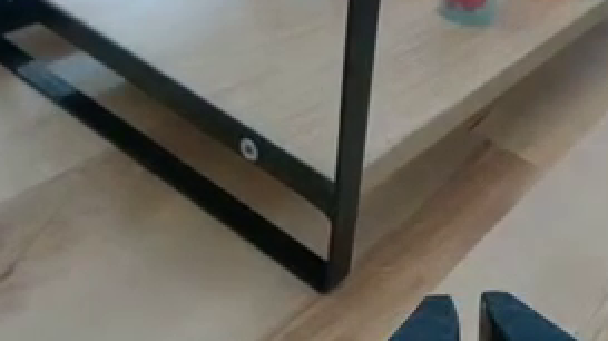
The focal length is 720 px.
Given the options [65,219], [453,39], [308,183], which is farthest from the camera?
[453,39]

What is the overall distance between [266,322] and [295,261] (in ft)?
0.085

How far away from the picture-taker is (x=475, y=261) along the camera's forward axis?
242mm

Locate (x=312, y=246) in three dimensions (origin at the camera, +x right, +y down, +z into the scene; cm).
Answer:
(0.4, 2.5, 24.3)

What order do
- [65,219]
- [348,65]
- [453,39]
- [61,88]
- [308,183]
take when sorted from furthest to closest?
1. [61,88]
2. [453,39]
3. [65,219]
4. [308,183]
5. [348,65]

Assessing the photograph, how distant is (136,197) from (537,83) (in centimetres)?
19.3

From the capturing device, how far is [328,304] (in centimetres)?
22.4

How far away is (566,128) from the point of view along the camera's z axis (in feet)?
1.014

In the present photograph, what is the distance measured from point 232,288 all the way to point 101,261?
0.136 ft

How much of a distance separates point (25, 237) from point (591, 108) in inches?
9.52

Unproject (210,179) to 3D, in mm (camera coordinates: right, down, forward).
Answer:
(-32, 3, 266)

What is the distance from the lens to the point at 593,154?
294 mm

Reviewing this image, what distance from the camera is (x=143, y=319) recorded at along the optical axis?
0.216 m

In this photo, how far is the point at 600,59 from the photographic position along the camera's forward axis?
0.361m

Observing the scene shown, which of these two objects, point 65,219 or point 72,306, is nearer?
point 72,306

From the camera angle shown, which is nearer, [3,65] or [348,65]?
[348,65]

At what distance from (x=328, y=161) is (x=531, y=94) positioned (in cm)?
16.1

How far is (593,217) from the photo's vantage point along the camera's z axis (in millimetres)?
263

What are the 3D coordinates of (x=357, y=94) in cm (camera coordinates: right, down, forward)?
(1.3, -1.8, 17.6)

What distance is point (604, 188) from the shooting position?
0.278 meters

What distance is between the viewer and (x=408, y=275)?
9.28 inches

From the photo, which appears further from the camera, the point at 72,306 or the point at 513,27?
the point at 513,27
